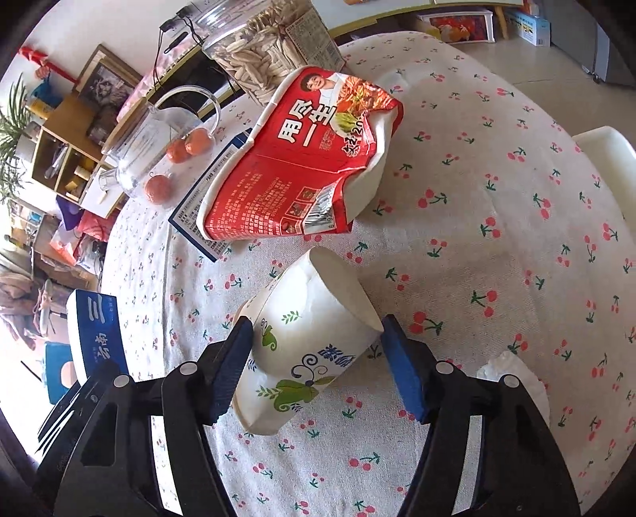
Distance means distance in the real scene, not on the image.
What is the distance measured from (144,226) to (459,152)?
1.352 feet

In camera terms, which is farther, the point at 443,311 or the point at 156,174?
the point at 156,174

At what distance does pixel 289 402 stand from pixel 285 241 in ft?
0.366

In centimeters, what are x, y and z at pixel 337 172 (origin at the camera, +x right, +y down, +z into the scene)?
(1.0, -4.6, 12.5)

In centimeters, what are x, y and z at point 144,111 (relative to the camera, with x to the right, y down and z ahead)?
(-19.4, -16.5, 18.3)

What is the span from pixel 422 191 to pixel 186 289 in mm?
220

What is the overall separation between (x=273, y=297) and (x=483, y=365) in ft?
0.369

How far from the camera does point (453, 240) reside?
124 mm

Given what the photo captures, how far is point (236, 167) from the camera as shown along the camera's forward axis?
13.6 centimetres

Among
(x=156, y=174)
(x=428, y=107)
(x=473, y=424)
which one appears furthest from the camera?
(x=156, y=174)

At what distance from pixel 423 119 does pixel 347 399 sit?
7.96 inches

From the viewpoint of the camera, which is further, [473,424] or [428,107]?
[428,107]

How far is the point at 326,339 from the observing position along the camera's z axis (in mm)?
93

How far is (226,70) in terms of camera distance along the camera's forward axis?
6.69 inches

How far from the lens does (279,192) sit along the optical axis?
0.124 metres

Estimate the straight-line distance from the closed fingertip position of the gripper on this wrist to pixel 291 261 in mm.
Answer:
57

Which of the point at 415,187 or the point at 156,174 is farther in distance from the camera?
the point at 156,174

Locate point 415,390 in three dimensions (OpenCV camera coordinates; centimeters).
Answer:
(3.3, 4.5, 7.1)

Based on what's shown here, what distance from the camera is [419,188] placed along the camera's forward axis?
0.143m

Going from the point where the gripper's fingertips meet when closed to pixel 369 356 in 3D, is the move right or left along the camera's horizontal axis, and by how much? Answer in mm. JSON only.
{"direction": "right", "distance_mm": 28}

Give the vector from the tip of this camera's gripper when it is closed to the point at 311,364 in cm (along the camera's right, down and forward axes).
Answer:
(-0.4, 0.7, -3.4)

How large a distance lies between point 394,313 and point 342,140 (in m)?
0.102

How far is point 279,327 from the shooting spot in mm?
99

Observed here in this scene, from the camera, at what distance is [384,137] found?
0.371 ft

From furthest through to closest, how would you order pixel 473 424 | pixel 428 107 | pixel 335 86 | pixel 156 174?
pixel 156 174, pixel 428 107, pixel 335 86, pixel 473 424

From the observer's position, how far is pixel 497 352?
0.095 meters

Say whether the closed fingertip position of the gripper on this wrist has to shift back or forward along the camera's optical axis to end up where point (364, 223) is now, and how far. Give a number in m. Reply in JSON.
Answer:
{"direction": "forward", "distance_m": 0.025}
